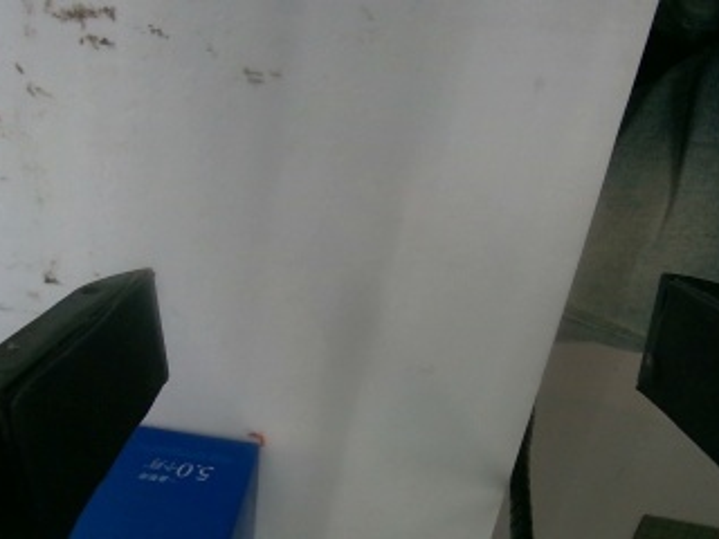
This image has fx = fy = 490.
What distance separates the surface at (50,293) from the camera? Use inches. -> 9.6 inches
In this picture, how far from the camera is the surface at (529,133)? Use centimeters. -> 21.7 centimeters
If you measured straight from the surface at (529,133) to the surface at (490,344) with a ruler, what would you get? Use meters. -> 0.105 meters
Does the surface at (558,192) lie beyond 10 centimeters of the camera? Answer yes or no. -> Yes
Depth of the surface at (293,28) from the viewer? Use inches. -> 8.0 inches
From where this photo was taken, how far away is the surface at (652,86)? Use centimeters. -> 37.3 centimeters
